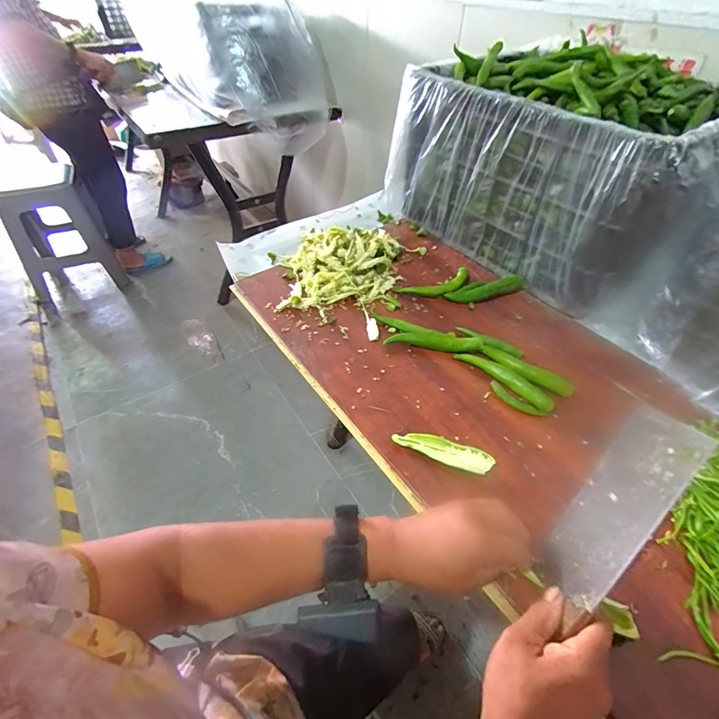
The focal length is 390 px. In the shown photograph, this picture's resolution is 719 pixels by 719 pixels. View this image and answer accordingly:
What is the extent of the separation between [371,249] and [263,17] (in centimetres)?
98.6

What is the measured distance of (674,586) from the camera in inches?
14.01

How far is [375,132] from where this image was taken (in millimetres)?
1359

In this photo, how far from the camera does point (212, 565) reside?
31.4cm

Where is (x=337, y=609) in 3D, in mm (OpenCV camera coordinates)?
(-19, 213, 334)

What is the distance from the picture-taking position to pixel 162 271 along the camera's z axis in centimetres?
182.7

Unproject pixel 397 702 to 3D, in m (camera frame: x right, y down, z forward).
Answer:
(0.083, 0.747, 0.853)

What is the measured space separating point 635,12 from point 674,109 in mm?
294

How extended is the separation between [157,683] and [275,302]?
48.3 cm

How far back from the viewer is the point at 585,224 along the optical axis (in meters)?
0.529

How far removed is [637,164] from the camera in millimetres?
452

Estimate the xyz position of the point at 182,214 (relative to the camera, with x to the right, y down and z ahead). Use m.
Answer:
(-0.947, -0.774, 2.098)

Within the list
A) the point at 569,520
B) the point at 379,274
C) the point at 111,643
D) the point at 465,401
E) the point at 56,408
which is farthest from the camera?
the point at 56,408

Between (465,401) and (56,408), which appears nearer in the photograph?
(465,401)

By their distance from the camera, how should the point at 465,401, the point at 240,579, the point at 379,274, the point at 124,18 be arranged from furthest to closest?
the point at 124,18 → the point at 379,274 → the point at 465,401 → the point at 240,579

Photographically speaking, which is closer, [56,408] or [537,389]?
[537,389]

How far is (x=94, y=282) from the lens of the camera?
1.757 metres

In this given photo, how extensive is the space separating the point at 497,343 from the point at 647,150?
0.274m

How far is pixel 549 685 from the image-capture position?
0.261 meters

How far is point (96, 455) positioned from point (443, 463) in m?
1.223

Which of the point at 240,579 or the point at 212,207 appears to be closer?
the point at 240,579

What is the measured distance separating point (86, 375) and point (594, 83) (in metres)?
1.637

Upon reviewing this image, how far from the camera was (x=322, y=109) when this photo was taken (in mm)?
1298
